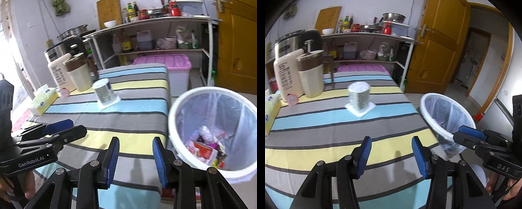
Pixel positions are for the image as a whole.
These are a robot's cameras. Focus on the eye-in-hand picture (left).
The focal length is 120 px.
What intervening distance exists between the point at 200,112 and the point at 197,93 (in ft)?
0.20

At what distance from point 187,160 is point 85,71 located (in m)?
0.42

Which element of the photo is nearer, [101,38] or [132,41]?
[101,38]

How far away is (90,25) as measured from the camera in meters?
1.27

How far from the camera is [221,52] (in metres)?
0.74

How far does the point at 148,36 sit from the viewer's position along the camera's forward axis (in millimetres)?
1059

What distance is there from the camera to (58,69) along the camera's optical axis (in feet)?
1.36

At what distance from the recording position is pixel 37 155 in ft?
0.28

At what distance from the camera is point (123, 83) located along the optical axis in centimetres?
39.5

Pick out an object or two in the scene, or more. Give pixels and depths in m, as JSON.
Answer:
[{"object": "pink-lidded crate", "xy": [174, 62], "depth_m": 0.916}, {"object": "white bin", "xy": [212, 89], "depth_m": 0.258}, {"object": "upside-down white tub", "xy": [104, 92], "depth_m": 0.297}, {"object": "striped tablecloth", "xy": [136, 120], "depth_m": 0.250}, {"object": "tissue box", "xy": [44, 101], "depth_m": 0.399}, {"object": "red packet", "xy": [203, 149], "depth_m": 0.205}]

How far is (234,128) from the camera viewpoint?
0.24 metres

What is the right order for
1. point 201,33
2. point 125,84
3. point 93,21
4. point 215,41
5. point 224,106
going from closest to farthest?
point 224,106
point 125,84
point 215,41
point 201,33
point 93,21

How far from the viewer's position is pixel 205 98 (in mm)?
273

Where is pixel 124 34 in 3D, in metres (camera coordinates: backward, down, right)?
(-1.126, -0.768, -0.056)

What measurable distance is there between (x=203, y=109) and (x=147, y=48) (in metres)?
1.06

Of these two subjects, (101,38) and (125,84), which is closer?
(125,84)

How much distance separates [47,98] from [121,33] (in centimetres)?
105.6

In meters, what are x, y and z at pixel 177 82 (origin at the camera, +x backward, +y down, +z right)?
(-0.928, -0.188, 0.412)
